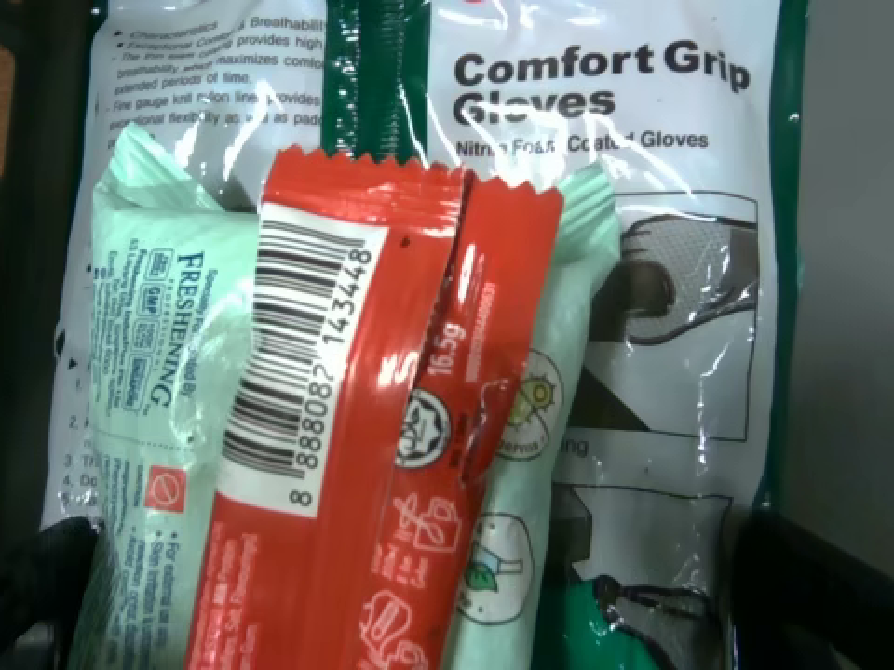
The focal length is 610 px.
Where does the green packet near <174, 244> sit, left or right, with respect to the gripper?
left
Please report the up or down distance, in the wrist camera image, between the gripper's pointing line and the green packet near <174, 244>.
4.9 cm up
